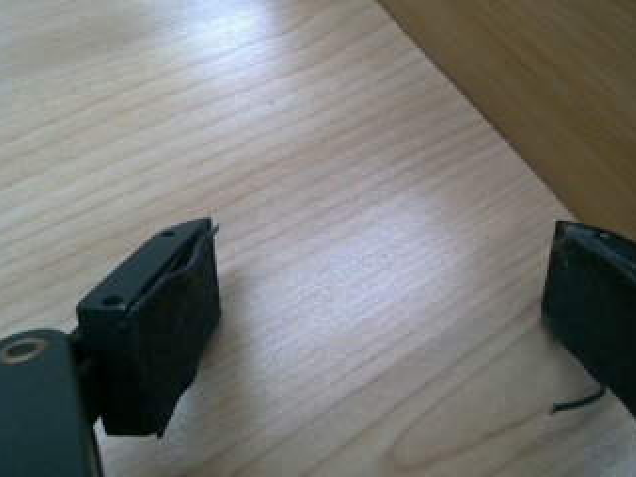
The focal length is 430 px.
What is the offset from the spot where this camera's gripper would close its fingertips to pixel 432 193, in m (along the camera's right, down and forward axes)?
(0.016, -0.020, 0.003)

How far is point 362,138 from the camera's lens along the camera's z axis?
125 millimetres

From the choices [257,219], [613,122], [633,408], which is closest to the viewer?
[633,408]

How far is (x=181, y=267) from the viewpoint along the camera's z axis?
7.8 centimetres

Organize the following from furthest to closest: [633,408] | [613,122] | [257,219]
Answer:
1. [257,219]
2. [613,122]
3. [633,408]

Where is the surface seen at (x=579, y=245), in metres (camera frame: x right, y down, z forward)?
(0.047, 0.001, 0.076)

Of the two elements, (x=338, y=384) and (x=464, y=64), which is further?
(x=464, y=64)

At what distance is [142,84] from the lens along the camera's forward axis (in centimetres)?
13.8

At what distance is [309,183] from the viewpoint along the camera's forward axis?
0.390 ft

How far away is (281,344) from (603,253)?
6.7 cm

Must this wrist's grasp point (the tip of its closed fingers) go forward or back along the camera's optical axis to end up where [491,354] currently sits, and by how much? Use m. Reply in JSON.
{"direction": "back", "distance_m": 0.018}

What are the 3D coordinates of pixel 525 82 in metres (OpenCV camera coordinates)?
(0.052, -0.039, 0.105)

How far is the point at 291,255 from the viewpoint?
110 mm

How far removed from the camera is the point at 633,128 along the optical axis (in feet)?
0.276

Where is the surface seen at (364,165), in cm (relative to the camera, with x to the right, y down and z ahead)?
(1.3, -2.0, 12.1)

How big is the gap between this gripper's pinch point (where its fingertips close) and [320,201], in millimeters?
23

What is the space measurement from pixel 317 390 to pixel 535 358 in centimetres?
4.9

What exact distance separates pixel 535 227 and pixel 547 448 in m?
0.052

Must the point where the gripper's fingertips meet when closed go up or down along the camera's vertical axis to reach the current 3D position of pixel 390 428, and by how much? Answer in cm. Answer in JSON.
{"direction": "down", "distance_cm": 3.2}

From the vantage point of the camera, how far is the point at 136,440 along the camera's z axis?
3.59 inches

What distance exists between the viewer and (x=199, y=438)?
0.301 ft

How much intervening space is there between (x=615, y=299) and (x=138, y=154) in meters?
0.120

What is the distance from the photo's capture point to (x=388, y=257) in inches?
4.24

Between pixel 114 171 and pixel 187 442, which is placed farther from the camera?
pixel 114 171

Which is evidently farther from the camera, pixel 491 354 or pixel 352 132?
pixel 352 132
